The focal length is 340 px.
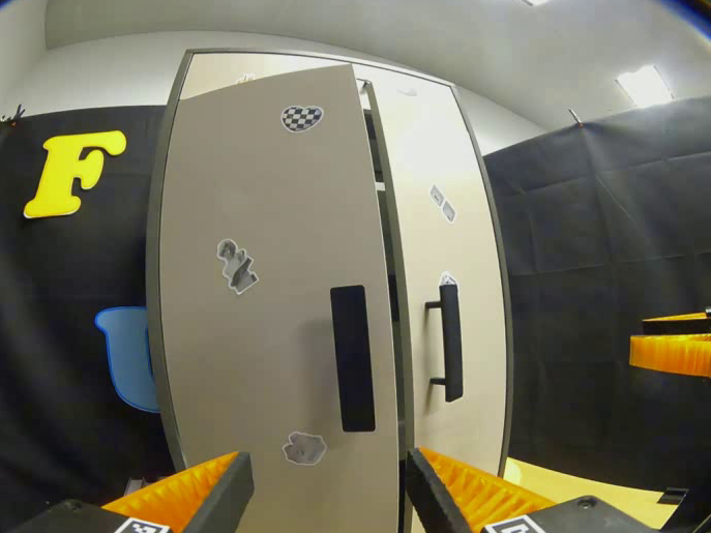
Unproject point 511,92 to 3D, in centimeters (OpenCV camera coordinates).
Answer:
(124.6, -158.0, 206.5)

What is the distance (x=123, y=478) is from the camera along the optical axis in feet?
1.811

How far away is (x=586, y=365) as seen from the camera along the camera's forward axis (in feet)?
3.059

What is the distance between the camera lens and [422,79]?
0.571 m

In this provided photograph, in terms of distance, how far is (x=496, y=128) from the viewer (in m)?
2.125

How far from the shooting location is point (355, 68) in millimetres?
517

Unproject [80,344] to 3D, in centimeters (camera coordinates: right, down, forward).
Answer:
(-68.9, 20.2, 59.8)

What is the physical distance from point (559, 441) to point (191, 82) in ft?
5.239

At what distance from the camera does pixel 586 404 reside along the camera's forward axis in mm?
889

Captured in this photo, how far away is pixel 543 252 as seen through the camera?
1.140m

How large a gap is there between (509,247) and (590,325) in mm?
490

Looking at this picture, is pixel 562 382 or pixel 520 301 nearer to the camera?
pixel 562 382

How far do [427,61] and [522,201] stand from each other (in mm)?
1461

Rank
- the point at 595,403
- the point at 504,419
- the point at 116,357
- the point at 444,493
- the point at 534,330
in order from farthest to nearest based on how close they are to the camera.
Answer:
the point at 534,330 → the point at 595,403 → the point at 116,357 → the point at 504,419 → the point at 444,493

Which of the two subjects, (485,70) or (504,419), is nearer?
(504,419)

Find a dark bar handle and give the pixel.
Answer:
(452, 343)

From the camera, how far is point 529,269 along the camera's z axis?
118.8cm

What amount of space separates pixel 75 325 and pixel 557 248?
5.153 feet
